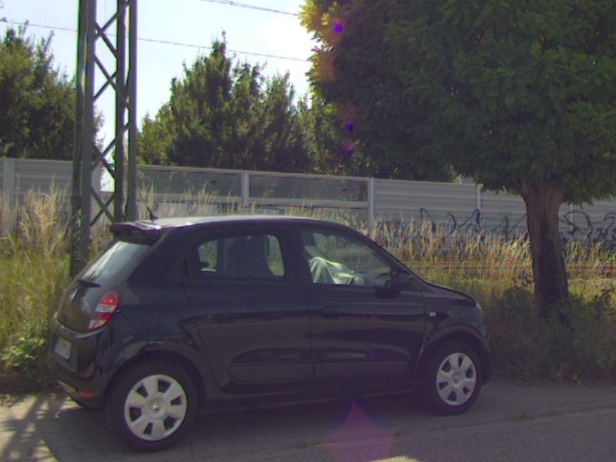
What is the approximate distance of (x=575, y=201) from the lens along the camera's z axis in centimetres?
922

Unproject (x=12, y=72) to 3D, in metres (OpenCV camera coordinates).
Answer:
(-9.58, -4.97, 26.86)

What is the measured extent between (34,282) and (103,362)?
3454mm

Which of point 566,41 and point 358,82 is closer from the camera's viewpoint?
point 566,41

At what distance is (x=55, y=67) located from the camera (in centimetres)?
2981

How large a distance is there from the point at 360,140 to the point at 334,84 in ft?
3.50

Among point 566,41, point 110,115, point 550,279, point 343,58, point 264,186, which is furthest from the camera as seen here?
point 264,186

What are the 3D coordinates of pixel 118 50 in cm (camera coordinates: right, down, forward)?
(-226, -208, 978)

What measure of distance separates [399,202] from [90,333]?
25902mm

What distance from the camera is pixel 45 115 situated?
91.1 ft

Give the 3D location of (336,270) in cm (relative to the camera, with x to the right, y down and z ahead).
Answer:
(27, 34, 720)

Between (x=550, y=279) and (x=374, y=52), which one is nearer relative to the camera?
(x=374, y=52)

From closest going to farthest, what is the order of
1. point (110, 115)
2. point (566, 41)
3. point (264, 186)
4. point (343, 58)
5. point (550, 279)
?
point (566, 41), point (343, 58), point (550, 279), point (110, 115), point (264, 186)

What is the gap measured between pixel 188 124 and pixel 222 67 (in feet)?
11.1

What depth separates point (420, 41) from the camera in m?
7.61

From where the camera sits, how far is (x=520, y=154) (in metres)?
8.11

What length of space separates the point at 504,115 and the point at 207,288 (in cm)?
367

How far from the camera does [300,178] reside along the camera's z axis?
3212 centimetres

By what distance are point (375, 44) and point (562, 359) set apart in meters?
3.66

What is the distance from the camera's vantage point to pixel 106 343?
5.22 m

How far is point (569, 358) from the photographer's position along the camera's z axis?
7.86 meters

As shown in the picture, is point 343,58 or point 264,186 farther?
point 264,186

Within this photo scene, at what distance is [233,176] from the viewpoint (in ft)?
95.7
